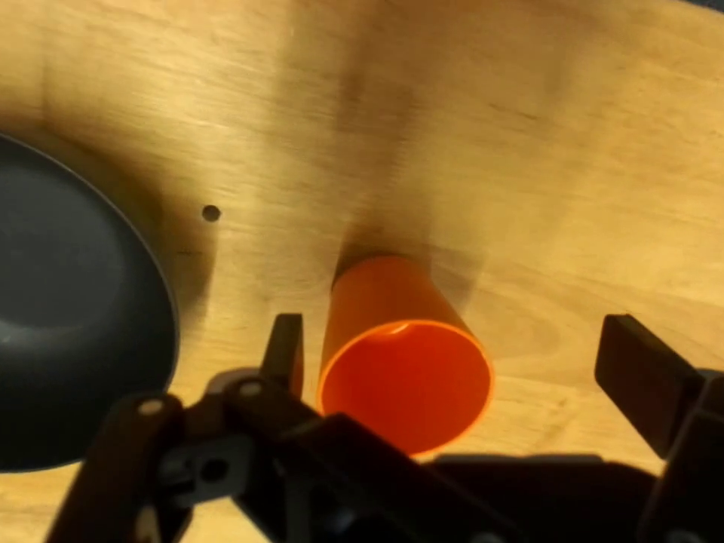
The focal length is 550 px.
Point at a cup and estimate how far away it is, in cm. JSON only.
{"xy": [406, 368], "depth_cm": 29.4}
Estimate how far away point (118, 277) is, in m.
0.296
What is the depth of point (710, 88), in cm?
27.3
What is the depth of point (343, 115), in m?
0.267
